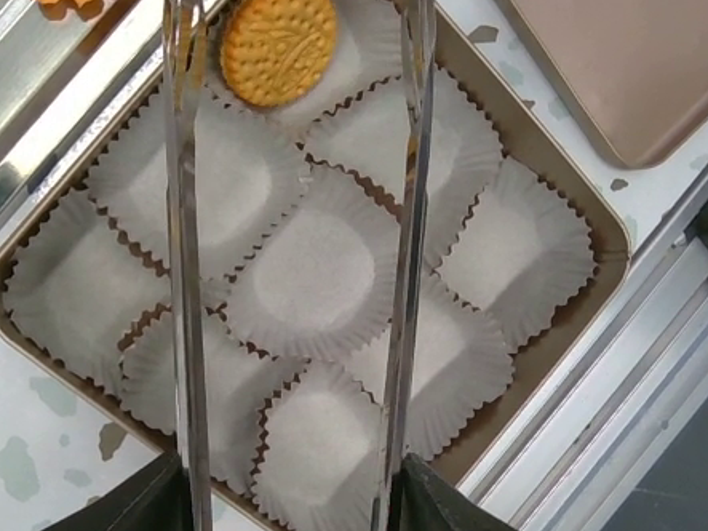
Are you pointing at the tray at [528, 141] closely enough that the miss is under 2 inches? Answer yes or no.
No.
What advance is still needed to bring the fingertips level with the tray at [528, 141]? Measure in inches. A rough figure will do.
6 inches.
